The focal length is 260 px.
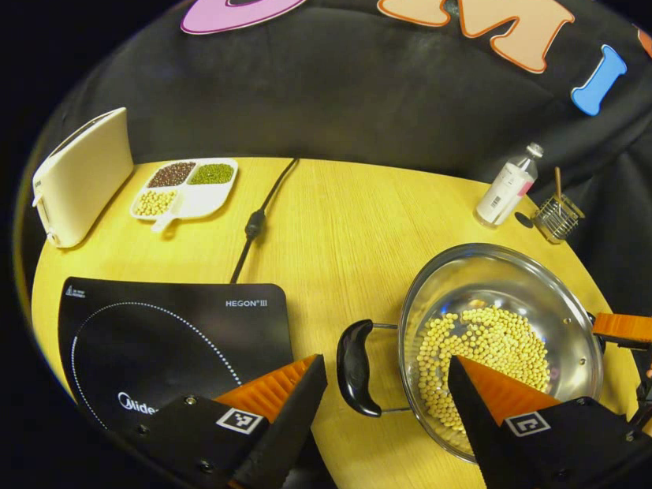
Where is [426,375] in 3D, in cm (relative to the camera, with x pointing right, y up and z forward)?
(8.5, -13.8, 19.0)

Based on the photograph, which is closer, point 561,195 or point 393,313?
point 393,313

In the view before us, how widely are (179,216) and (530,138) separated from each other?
671mm

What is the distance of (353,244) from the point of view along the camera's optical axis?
31.2 cm

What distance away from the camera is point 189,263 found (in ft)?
0.85

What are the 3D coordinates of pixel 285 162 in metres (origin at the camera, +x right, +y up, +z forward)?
(-0.080, 0.168, 0.438)

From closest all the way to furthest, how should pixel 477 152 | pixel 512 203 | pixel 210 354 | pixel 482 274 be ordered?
pixel 210 354 → pixel 482 274 → pixel 512 203 → pixel 477 152

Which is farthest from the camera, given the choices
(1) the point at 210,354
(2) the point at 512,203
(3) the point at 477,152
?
(3) the point at 477,152

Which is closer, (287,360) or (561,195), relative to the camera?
(287,360)

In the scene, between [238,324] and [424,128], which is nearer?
[238,324]

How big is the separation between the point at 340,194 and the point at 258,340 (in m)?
0.29

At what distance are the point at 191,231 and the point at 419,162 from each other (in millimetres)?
433

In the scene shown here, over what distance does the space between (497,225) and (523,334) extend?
24.0cm

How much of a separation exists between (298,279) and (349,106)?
0.31m

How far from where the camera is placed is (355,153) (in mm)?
446

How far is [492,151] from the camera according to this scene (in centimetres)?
41.8

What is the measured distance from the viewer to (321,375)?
0.13 meters

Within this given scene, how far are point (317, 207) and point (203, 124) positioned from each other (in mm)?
275

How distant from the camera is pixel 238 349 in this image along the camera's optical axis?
0.518 feet

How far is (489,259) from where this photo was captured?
0.696 feet

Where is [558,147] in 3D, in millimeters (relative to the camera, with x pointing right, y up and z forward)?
(513, 275, 354)

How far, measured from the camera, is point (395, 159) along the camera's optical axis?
0.46 metres

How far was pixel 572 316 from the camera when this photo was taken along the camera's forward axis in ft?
0.55
